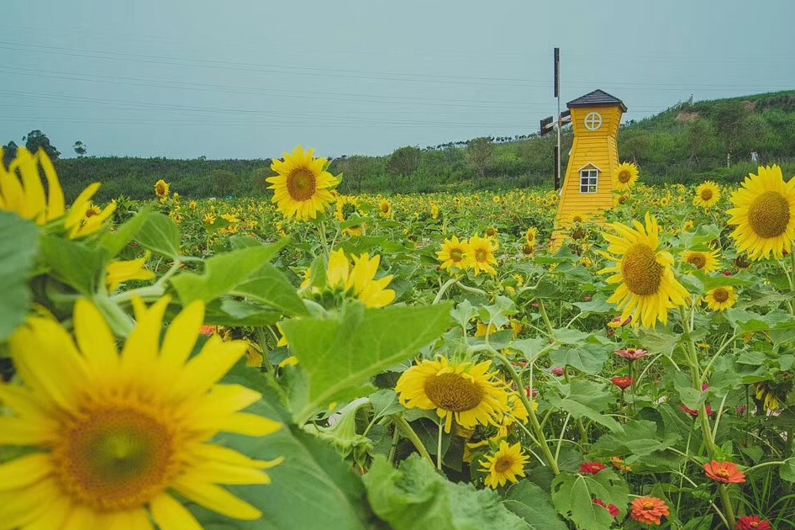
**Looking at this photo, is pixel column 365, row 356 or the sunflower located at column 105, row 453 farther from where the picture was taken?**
pixel column 365, row 356

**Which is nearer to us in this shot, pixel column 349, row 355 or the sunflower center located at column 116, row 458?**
the sunflower center located at column 116, row 458

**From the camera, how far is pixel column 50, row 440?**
0.394 m

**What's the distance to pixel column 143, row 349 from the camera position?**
0.395 m

